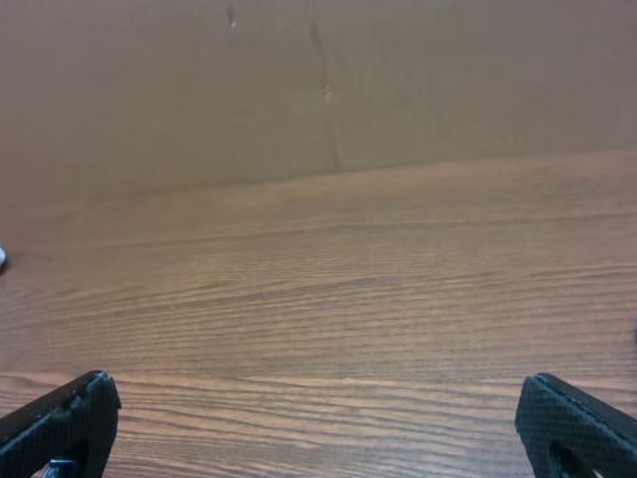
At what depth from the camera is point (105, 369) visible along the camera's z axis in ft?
1.215

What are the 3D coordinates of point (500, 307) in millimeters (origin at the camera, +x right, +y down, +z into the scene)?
(148, 55, 348)

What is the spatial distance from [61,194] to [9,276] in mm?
237

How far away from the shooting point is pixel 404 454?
0.855 ft

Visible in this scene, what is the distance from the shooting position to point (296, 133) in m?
0.611

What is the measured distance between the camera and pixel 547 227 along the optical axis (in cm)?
42.8

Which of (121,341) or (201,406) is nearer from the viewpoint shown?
(201,406)

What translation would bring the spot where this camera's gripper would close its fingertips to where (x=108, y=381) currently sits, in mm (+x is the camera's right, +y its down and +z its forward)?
(-45, -4, -2)

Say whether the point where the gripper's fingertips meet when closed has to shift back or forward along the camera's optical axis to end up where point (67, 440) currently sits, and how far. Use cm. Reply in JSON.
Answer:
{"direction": "back", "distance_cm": 1.8}

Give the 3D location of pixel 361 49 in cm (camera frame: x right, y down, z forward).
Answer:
(5.4, -23.6, 53.5)

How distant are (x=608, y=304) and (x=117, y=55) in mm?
637

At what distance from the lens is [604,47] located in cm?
49.2

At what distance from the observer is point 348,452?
0.268 m

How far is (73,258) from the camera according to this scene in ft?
1.841

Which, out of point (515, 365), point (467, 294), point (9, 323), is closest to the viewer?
point (515, 365)

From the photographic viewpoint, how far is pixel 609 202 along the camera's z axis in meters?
0.444

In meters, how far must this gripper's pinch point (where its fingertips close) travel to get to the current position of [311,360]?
0.251

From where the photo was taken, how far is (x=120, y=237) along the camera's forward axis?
0.590 metres

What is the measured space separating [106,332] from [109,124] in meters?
0.373

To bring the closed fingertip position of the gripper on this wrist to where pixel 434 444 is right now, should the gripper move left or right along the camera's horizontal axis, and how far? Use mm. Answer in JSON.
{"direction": "right", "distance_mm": 71}

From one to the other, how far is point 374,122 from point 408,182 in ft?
0.310

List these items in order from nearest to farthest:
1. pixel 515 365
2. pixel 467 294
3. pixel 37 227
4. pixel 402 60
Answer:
pixel 515 365
pixel 467 294
pixel 402 60
pixel 37 227

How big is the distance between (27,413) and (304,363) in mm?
277

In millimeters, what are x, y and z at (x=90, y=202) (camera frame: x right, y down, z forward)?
(-384, -62, 722)

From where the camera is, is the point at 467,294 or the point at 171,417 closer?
the point at 171,417

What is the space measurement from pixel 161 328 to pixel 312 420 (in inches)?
7.34

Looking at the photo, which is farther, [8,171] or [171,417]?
[8,171]
